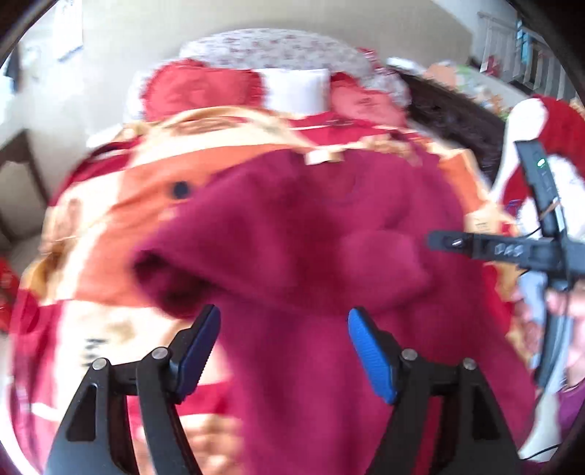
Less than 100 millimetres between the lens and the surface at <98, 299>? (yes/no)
no
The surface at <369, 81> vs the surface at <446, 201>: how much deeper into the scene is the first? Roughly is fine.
~531 millimetres
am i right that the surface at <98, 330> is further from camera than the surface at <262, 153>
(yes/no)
no
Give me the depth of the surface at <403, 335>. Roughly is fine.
~176 millimetres
